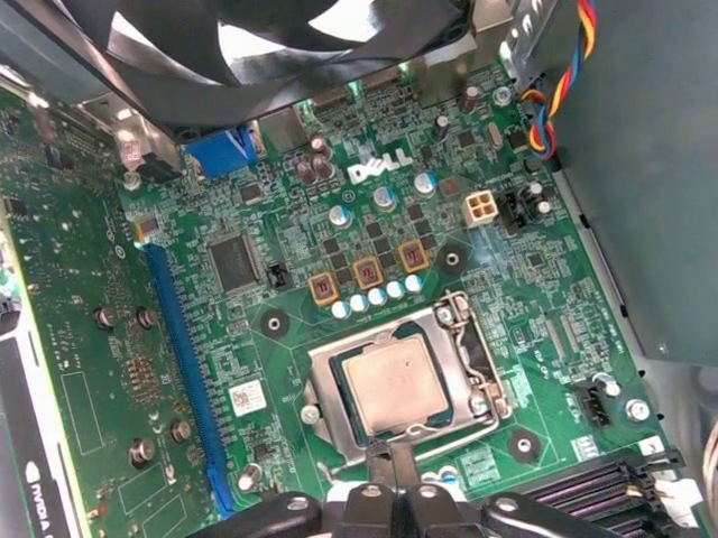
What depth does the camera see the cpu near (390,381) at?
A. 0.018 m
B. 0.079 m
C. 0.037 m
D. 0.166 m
D.
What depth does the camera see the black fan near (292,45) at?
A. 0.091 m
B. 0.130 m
B.
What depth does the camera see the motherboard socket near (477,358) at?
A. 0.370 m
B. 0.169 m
B.
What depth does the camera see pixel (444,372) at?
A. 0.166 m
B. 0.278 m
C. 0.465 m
A.
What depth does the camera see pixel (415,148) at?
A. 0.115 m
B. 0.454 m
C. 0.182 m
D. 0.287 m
C.
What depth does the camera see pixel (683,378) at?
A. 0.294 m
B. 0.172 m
B.
